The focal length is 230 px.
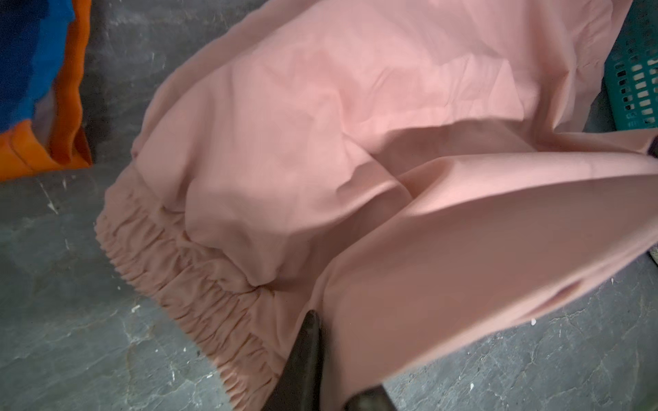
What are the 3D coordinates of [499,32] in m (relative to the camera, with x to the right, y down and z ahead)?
(0.146, -0.131, 0.196)

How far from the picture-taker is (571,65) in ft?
0.685

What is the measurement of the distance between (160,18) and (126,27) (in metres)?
0.021

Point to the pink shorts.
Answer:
(355, 142)

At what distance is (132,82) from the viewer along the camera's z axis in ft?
0.468

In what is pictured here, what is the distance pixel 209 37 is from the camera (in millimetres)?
159

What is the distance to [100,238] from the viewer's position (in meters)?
0.130

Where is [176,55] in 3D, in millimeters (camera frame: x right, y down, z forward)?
(-100, -87, 151)

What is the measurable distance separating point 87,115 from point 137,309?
111mm

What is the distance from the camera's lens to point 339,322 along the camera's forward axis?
0.088 m

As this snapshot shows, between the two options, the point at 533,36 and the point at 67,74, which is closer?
the point at 67,74

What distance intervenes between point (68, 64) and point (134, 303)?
0.124 metres

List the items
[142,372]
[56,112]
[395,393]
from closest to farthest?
[56,112] < [142,372] < [395,393]

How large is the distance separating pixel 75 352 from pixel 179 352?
0.050 meters

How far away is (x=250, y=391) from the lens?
0.135 metres

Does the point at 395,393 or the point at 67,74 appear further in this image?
the point at 395,393

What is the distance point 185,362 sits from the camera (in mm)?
140

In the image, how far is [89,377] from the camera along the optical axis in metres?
0.126
